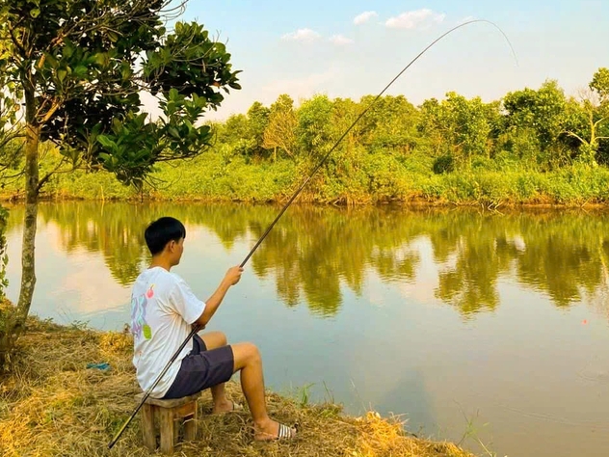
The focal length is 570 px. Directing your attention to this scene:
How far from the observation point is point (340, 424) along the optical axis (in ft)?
9.27

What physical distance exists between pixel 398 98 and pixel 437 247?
19779 mm

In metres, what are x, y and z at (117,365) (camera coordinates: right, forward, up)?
(-1.17, 3.55, -0.85)

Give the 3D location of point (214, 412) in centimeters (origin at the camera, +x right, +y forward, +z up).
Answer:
(-43, 272, -87)

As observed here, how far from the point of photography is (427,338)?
551 cm

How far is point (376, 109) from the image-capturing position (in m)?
27.3

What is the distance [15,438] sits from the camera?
101 inches

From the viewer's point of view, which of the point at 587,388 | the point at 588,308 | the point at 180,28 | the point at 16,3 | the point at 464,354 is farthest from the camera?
the point at 588,308

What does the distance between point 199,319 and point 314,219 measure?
1515 centimetres

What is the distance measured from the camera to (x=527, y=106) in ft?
67.3

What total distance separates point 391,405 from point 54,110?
9.69 feet

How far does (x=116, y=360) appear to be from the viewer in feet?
12.2

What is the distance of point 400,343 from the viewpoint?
540 centimetres

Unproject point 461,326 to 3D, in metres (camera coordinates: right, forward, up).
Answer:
(1.61, 5.89, -1.01)

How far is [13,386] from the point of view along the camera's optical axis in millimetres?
3125

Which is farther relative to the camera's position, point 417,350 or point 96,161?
point 417,350

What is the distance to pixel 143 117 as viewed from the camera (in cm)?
282

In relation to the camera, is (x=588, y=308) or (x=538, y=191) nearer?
(x=588, y=308)

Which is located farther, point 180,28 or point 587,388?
point 587,388

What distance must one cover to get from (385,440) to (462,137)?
64.9 ft

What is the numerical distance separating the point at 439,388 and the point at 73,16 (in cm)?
356

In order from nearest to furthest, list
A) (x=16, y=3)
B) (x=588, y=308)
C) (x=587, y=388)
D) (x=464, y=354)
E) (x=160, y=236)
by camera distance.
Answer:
1. (x=160, y=236)
2. (x=16, y=3)
3. (x=587, y=388)
4. (x=464, y=354)
5. (x=588, y=308)

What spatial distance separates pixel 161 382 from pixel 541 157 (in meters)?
19.9
